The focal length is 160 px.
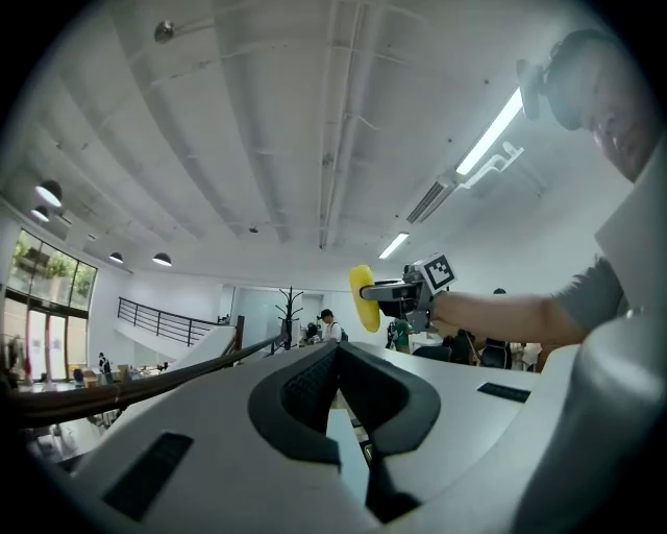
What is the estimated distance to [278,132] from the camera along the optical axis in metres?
1.656

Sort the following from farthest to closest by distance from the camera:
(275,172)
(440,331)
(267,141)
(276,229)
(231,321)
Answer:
(231,321) → (276,229) → (275,172) → (267,141) → (440,331)

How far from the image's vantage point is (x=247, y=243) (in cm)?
450.4

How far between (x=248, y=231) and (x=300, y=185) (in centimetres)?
249.1

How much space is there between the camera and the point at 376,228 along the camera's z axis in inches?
142.61

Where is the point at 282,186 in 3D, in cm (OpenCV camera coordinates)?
(-93.0, -145.7, 261.6)

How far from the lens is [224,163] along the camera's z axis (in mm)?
2051

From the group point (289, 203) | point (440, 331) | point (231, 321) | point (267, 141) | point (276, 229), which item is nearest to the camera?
point (440, 331)

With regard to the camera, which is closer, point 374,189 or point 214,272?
point 374,189

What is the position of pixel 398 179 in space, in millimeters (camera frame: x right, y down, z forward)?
(1027, -1368, 2214)

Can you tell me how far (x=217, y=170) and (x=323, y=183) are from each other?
6.426 feet

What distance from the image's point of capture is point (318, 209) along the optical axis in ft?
9.724

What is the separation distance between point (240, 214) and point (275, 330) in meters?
3.872

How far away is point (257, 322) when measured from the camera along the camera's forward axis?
5.081 metres

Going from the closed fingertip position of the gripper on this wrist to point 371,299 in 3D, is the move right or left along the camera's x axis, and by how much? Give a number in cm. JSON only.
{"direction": "right", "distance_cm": 6.1}

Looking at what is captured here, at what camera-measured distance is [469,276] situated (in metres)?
2.578

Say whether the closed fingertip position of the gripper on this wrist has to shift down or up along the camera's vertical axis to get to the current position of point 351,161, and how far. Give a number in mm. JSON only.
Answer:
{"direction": "up", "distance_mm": 1570}

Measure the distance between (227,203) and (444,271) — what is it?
13.352 ft

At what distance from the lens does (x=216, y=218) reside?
3.431m

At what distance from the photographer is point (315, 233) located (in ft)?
13.642

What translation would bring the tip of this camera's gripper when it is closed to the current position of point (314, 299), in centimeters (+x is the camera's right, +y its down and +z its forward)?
(-65.7, 106.6, 496.4)

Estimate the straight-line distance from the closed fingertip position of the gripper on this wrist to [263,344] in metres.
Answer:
2.160

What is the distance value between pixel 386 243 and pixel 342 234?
125.9 centimetres

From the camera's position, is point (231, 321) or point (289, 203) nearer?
point (289, 203)

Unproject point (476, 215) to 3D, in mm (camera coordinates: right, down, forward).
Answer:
(2742, -972, 2326)

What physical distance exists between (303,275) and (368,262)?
1950mm

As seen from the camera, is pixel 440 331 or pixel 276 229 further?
pixel 276 229
